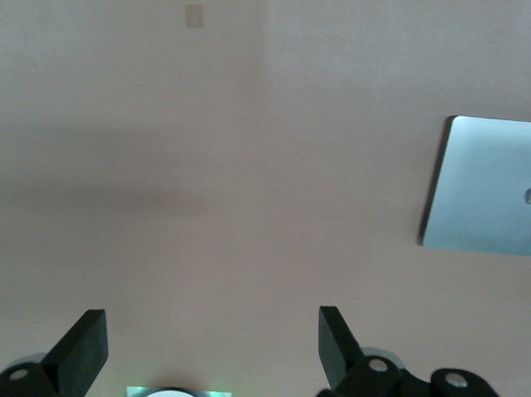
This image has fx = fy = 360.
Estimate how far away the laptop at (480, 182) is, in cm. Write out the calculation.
Real span: about 21.1 cm
Edges: (475, 250), (486, 118)
Span in the image = sqrt((486 - 475)^2 + (250 - 118)^2) = 132 px
Depth = focal length * real span / span in the image = 360 * 21.1 / 132 = 57.5 cm
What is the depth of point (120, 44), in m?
0.49
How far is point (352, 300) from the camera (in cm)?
60.2
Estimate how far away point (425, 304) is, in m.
0.61
